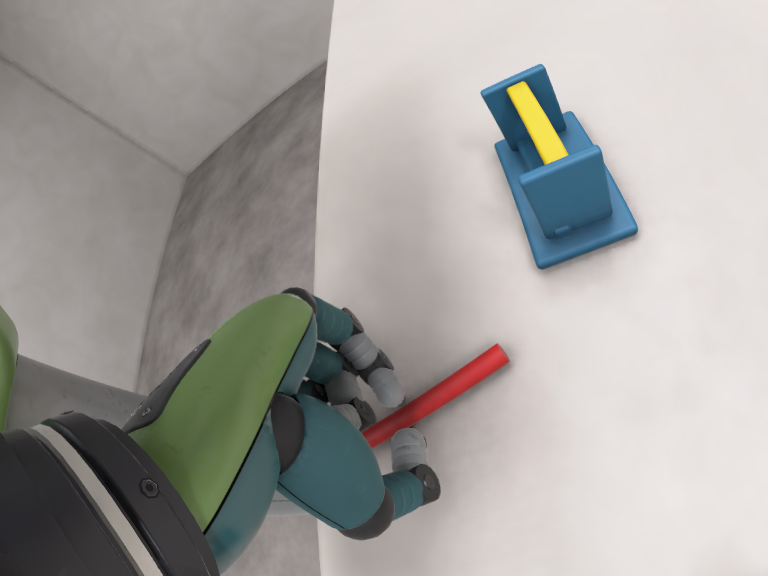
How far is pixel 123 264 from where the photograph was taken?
2.666 metres

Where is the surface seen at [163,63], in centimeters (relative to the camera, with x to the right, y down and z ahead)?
(-178.9, -182.2, 239.3)

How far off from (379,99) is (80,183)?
11.003ft

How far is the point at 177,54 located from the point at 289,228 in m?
1.977

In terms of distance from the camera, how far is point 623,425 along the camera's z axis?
14.3cm

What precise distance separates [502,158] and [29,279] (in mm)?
3089

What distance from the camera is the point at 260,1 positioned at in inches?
83.43

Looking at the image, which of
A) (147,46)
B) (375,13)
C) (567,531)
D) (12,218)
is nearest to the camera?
(567,531)

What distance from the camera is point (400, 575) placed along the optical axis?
0.559 ft

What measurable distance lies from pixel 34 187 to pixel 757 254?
3569 millimetres

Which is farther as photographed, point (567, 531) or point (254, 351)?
point (567, 531)

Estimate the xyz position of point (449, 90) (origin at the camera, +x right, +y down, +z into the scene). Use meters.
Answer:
(0.056, -0.170, 0.299)

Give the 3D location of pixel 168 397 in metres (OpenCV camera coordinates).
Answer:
(-0.052, 0.026, 0.080)

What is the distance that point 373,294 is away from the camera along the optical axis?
25.9 cm

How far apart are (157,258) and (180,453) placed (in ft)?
11.555

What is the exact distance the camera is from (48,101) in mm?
2202

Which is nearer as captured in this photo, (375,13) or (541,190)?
(541,190)

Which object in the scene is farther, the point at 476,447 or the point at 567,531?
the point at 476,447

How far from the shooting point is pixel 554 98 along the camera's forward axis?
0.187m

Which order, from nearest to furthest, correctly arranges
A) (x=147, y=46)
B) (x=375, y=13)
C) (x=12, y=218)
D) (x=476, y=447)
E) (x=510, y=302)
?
(x=476, y=447), (x=510, y=302), (x=375, y=13), (x=12, y=218), (x=147, y=46)

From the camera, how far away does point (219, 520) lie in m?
0.062

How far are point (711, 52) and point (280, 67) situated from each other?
3130 mm

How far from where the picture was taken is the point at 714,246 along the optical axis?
142 mm
